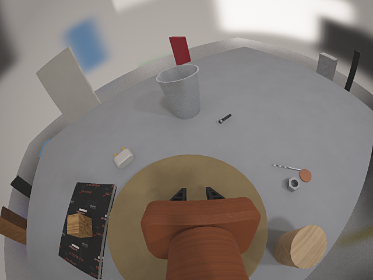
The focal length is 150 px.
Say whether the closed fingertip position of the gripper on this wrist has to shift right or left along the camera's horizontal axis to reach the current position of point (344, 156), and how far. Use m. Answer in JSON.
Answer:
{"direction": "right", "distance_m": 0.306}

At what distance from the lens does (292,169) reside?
0.625ft

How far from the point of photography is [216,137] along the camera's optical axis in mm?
272

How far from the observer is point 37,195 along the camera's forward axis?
268 mm

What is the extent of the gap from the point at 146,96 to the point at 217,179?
37.1 cm

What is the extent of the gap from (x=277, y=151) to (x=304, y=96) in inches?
9.36

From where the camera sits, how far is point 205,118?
1.042 ft

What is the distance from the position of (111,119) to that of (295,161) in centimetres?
49.1

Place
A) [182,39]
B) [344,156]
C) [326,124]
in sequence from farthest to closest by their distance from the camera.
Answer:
[182,39] > [326,124] > [344,156]

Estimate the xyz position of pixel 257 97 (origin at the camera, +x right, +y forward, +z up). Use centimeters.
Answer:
(18.2, 33.1, 11.0)

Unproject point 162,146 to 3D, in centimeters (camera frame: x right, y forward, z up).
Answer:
(-4.9, 28.8, -1.3)

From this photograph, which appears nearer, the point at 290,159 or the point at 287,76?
the point at 290,159

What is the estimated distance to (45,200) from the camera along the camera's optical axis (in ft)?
0.815

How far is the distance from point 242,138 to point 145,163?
189 millimetres

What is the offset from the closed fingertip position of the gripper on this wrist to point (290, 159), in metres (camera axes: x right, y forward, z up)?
(0.167, 0.044, 0.024)

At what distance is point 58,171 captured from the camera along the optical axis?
0.315 meters

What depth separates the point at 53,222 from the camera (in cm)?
20.2

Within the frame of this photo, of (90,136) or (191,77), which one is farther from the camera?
(90,136)

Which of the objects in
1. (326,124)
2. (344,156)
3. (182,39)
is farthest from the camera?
(182,39)

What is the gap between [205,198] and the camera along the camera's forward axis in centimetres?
19.7

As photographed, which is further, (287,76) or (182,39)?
(182,39)

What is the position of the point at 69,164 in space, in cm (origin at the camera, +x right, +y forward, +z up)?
(-33.9, 32.1, -7.2)

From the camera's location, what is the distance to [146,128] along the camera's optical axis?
34.0 centimetres

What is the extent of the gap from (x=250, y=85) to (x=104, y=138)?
0.436 m

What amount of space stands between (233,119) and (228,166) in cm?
12.6

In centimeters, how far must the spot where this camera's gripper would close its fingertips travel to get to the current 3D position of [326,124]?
33.3
